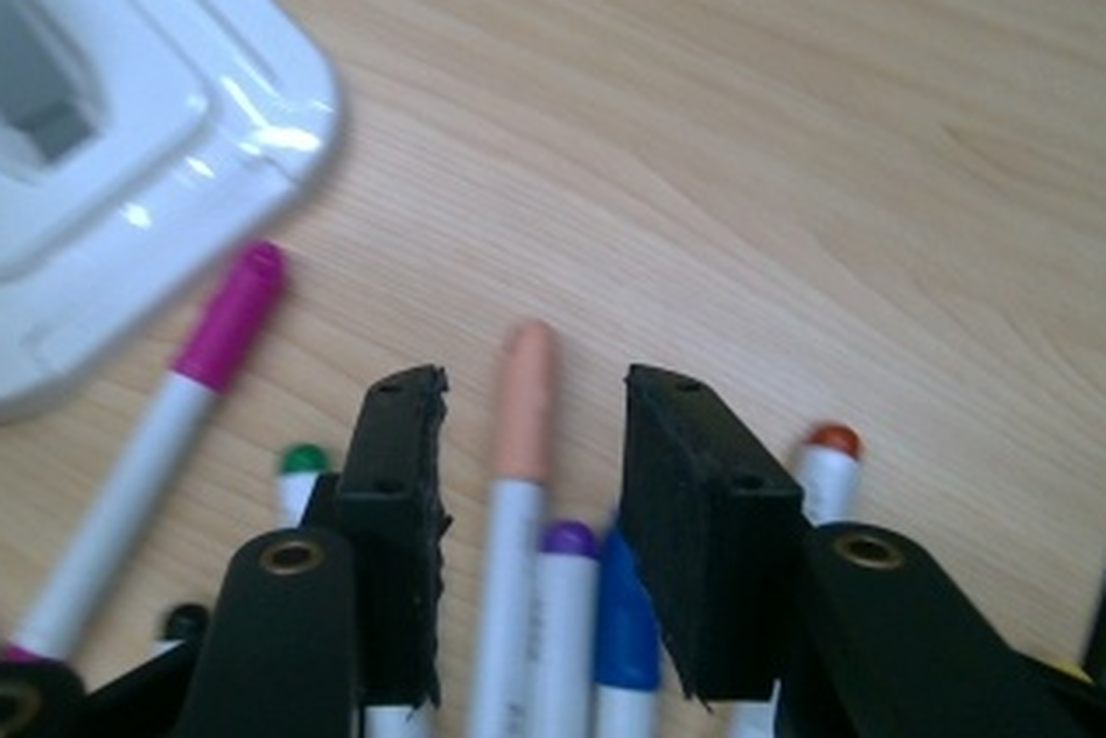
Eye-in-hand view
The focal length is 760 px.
For the magenta-capped marker seen at 208,362, the width is 1.6 centimetres.
The actual length of the magenta-capped marker seen at 208,362 is close to 4.5 centimetres.
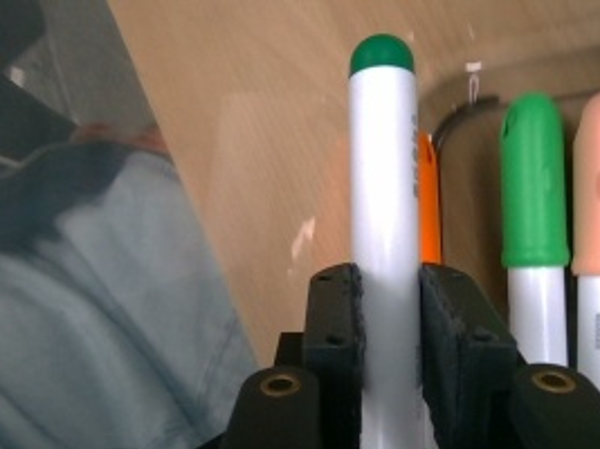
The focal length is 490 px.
For the green cap seen at 533,144, the width is 1.6 centimetres.
The actual length of the green cap seen at 533,144 is close to 4.7 centimetres.
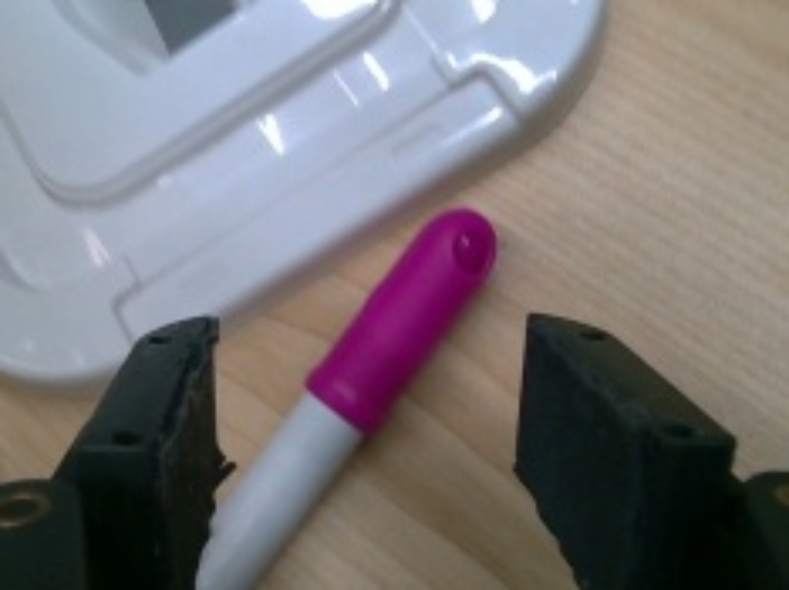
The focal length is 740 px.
For the magenta cap seen at 413,308, the width is 1.6 centimetres.
The actual length of the magenta cap seen at 413,308 is close to 4.6 centimetres.
